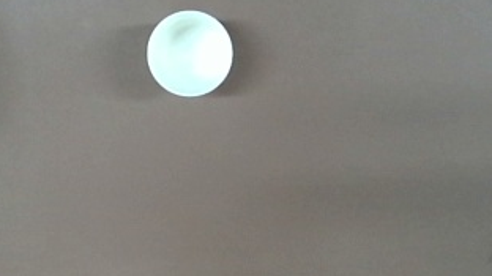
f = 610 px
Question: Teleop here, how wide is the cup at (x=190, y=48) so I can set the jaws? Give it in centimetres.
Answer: The true width of the cup at (x=190, y=48) is 8 centimetres.

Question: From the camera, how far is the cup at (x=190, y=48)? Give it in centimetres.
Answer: The z-distance from the camera to the cup at (x=190, y=48) is 56 centimetres.

